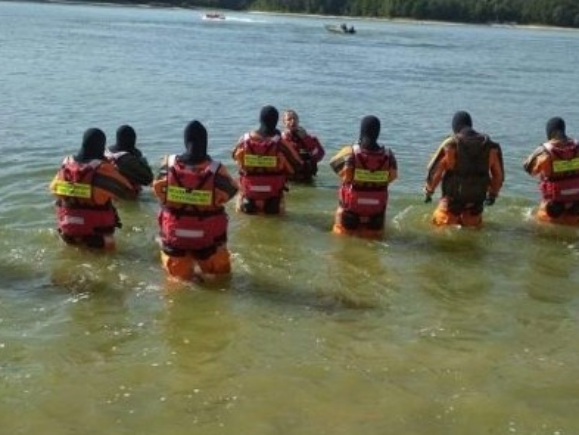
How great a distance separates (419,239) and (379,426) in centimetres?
541

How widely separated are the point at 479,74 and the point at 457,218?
29.1 meters

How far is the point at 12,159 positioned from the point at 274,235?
6.75 meters

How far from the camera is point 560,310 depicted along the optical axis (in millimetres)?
8456

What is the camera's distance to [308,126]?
21.7m

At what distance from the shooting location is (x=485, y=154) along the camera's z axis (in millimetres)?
10808

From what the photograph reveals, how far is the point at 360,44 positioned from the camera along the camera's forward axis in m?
60.9

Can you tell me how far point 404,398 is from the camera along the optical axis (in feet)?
20.8

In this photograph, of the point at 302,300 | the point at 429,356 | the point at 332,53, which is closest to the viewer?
the point at 429,356

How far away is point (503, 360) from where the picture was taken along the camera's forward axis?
7.11 m

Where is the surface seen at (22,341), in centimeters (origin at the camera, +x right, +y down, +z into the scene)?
(-235, 110, 744)

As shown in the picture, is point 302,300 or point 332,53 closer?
point 302,300

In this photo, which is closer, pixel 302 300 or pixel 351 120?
pixel 302 300

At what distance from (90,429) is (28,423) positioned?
0.46 metres

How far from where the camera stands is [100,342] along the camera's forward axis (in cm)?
742

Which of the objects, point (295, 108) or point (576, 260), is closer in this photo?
point (576, 260)

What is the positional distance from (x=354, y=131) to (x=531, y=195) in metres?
7.41

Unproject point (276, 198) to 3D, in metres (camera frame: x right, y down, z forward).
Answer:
(-0.19, -0.27, 12.06)

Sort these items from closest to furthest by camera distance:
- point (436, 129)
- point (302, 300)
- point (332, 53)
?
point (302, 300) → point (436, 129) → point (332, 53)

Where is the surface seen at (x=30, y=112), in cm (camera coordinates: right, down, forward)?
(-647, -260, 2135)

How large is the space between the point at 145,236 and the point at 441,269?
153 inches

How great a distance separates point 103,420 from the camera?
600cm

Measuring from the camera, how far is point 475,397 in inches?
251
